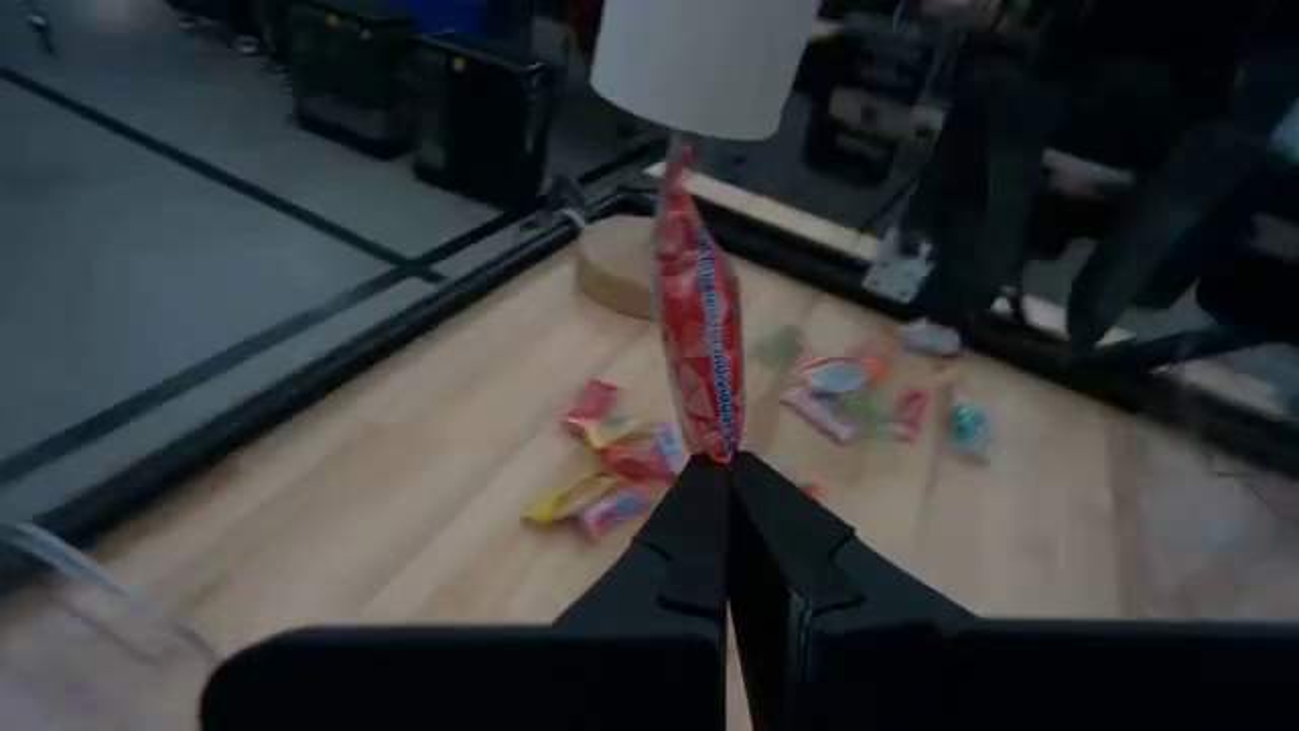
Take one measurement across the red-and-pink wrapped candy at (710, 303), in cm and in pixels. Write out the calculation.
True size ≈ 1.3 cm
Opposite edges: (658, 307), (739, 302)
Size in the image = √((739 − 658)² + (307 − 302)²) = 81 px
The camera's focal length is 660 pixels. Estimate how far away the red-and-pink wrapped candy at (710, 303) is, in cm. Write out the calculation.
Depth = focal length × true size ÷ size in the image = 660 × 1.3 ÷ 81 = 10.6 cm
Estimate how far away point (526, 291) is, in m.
0.587
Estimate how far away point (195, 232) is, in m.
2.051
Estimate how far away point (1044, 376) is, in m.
0.637
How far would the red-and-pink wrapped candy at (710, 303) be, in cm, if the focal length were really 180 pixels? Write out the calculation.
Depth = focal length × true size ÷ size in the image = 180 × 1.3 ÷ 81 = 2.9 cm
